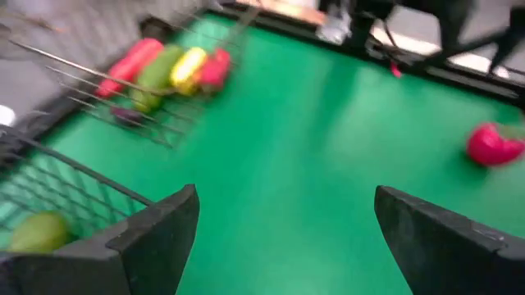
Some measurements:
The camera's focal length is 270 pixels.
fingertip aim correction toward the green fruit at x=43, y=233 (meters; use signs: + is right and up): (-0.218, -0.102)
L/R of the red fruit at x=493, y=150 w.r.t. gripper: right
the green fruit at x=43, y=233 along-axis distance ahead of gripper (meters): 0.107
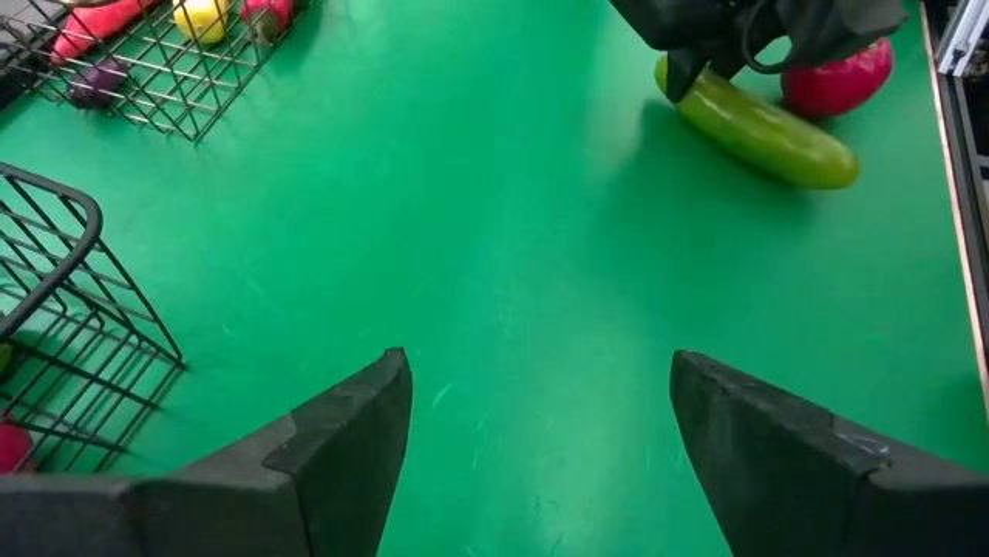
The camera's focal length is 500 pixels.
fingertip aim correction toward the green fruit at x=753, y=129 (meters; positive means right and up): (+0.168, +0.038)
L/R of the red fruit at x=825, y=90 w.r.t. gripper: right
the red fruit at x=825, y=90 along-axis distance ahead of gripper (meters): 0.288
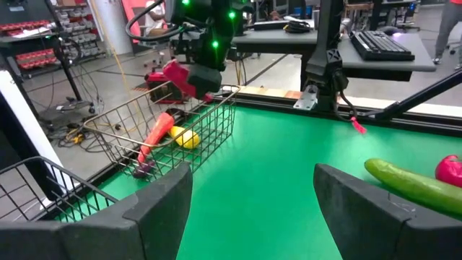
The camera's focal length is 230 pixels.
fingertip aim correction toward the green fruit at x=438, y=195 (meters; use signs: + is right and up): (+0.288, -0.145)
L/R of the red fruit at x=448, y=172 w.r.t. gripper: right
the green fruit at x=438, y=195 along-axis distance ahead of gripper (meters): 0.190
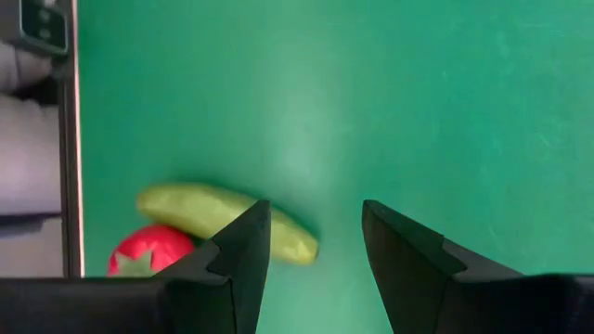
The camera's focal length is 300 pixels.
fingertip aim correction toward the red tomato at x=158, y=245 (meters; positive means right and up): (-0.120, -0.087)
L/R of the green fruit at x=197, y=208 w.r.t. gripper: left
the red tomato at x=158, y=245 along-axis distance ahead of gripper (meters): 0.104
